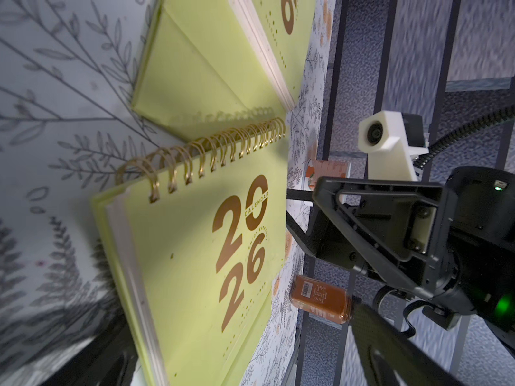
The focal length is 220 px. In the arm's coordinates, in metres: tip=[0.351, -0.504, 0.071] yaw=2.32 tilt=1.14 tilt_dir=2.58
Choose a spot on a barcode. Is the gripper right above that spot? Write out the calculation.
Barcode: pixel (308, 284)
Where the gripper would land: (197, 296)
Gap right in the picture ≈ 0.260 m
Gap up in the picture ≈ -0.155 m, after correcting for the viewing angle (in raw pixels, the point is above the landing spot)
Picture right, in the arm's axes = (cos(yaw), sin(yaw)) = (cos(2.32), sin(2.32)) = (-0.681, 0.732)
Picture up, in the arm's axes = (-sin(yaw), cos(yaw)) = (-0.732, -0.681)
Move = gap right × picture right + gap up × picture up = 0.260 × (-0.681, 0.732) + (-0.155) × (-0.732, -0.681) = (-0.064, 0.296) m
Target = tip + move = (0.351, -0.504) + (-0.064, 0.296) = (0.287, -0.208) m
Distance to move = √((-0.064)² + 0.296²) = 0.303 m
Lined up (within 0.02 m)? 0.303 ≥ 0.02, so no
